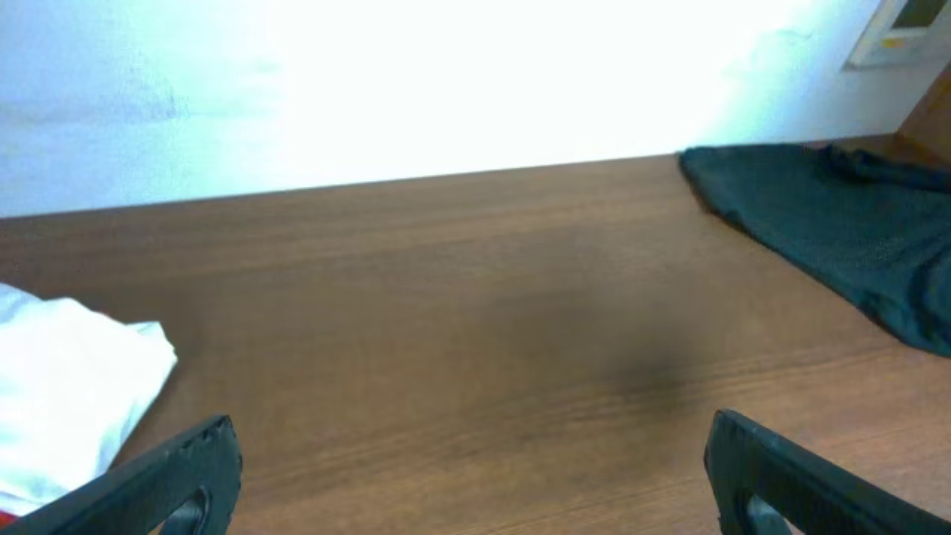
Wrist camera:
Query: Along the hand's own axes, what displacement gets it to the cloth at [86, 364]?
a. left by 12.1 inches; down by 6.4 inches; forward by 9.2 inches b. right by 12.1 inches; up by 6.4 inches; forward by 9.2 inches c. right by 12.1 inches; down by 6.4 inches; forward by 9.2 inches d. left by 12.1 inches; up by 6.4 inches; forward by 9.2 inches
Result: a.
